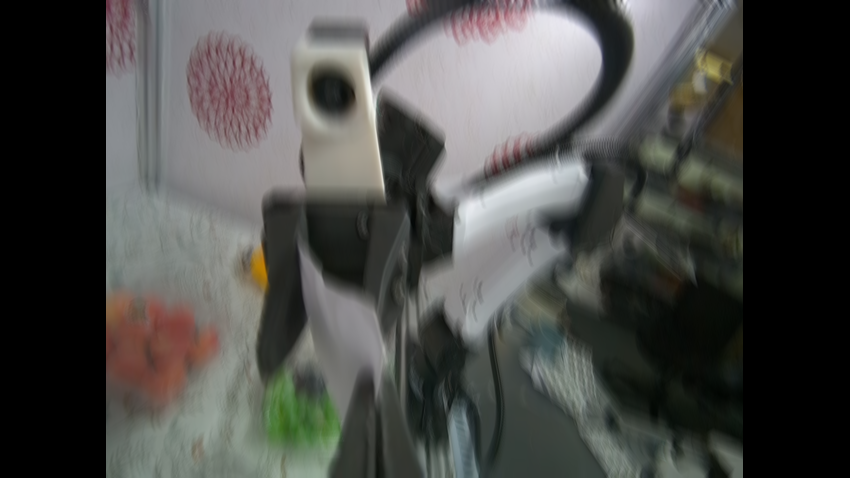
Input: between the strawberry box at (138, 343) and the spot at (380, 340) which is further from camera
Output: strawberry box at (138, 343)
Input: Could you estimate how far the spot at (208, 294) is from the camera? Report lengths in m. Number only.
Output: 0.430
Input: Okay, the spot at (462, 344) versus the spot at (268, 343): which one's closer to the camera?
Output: spot at (268, 343)
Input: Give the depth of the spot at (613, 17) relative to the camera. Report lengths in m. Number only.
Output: 0.098
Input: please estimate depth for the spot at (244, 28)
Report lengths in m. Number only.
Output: 0.506
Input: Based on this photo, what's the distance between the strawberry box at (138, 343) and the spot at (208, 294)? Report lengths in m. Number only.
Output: 0.171
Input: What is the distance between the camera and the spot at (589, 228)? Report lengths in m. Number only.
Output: 0.366
